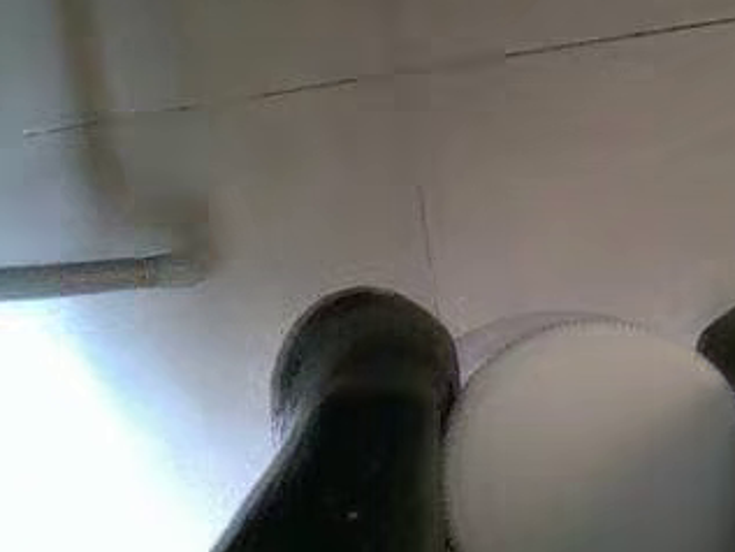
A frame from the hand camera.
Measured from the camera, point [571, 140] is 61.2 cm away.
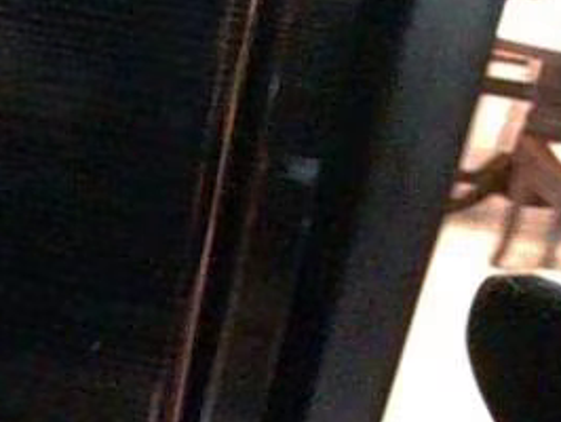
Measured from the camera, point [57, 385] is 9.6 cm away.
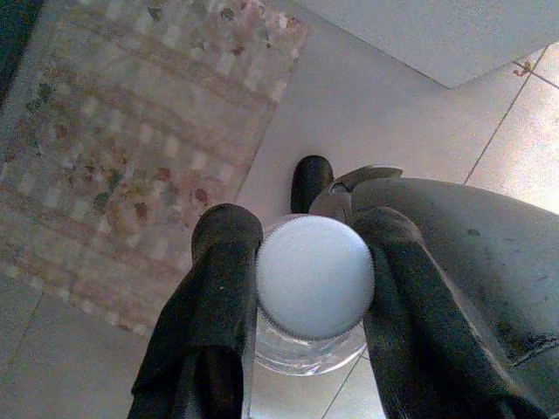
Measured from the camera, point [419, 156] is 60.8 cm away.
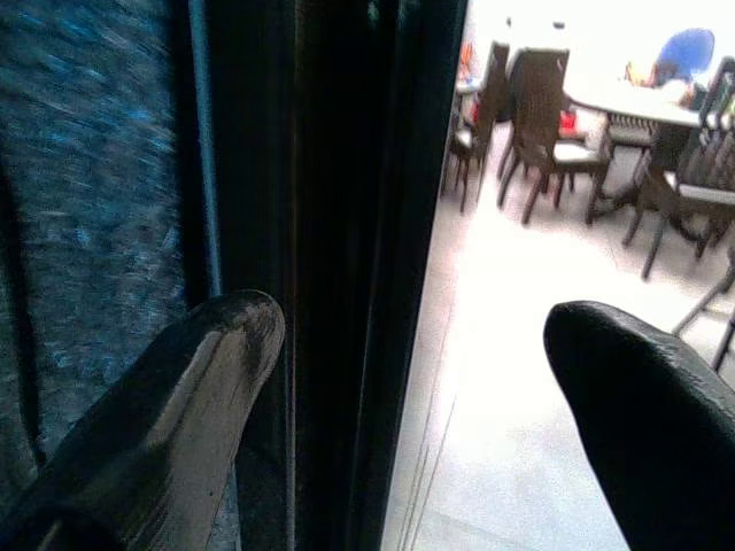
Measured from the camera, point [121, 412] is 6.0 cm away.
